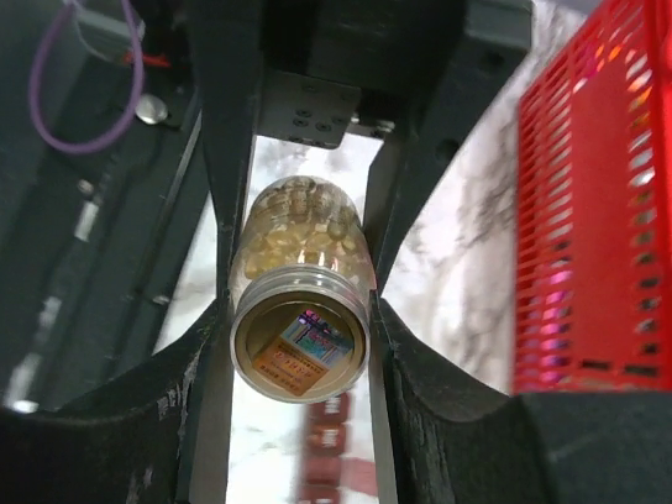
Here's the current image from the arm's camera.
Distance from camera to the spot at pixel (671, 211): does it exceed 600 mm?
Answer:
no
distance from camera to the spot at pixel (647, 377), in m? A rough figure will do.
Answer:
0.33 m
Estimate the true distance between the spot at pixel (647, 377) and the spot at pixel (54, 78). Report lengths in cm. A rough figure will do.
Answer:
57 cm
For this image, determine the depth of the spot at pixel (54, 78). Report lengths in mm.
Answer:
467 mm
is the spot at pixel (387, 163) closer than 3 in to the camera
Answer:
no
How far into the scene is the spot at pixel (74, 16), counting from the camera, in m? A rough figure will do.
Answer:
0.48 m
